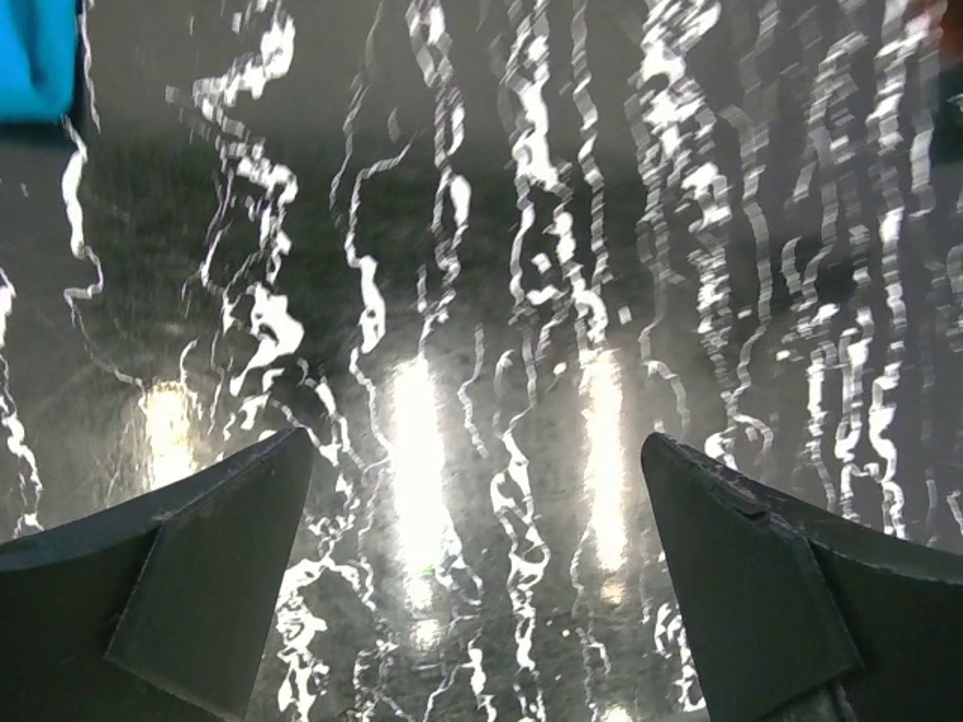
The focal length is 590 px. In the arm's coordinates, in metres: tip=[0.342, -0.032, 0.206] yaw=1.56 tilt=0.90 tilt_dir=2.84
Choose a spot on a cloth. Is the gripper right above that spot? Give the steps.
Cloth: at (38, 29)
Going straight down, the gripper lands at: (358, 392)
Gap right in the picture ≈ -0.148 m
Gap up in the picture ≈ 0.166 m
Picture right, in the arm's axes = (cos(yaw), sin(yaw)) = (cos(1.56), sin(1.56)) = (0.011, 1.000)
Picture up, in the arm's axes = (-sin(yaw), cos(yaw)) = (-1.000, 0.011)
Move = gap right · picture right + gap up · picture up = -0.148 · (0.011, 1.000) + 0.166 · (-1.000, 0.011) = (-0.168, -0.146) m
Goal = tip + move = (0.342, -0.032) + (-0.168, -0.146) = (0.174, -0.178) m
Distance to move = √((-0.168)² + (-0.146)²) = 0.223 m
Lined up (within 0.02 m)? 0.223 ≥ 0.02, so no
